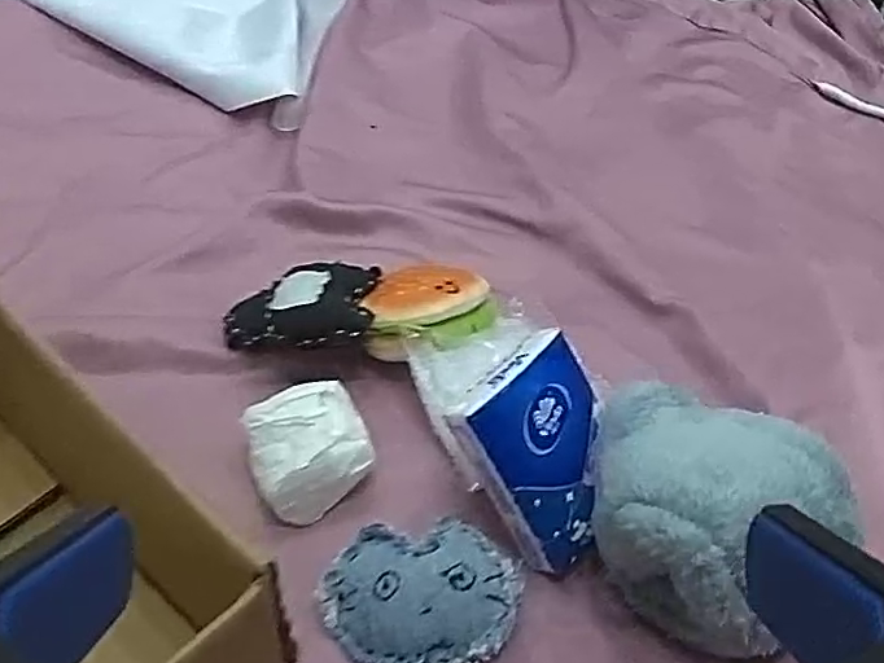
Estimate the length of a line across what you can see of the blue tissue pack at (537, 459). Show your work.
Actual size ≈ 4.6 cm
Edge pixels: (485, 490), (597, 426)
Size in the image = √((597 - 485)² + (490 - 426)²) = 129 px
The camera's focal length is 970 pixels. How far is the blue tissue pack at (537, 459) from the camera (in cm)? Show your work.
Distance = focal length × actual size / size in the image = 970 × 4.6 / 129 = 34.6 cm
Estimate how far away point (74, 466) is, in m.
0.30
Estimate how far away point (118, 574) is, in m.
0.13
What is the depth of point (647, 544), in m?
0.28
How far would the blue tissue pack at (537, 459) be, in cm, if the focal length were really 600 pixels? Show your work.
Distance = focal length × actual size / size in the image = 600 × 4.6 / 129 = 21.4 cm
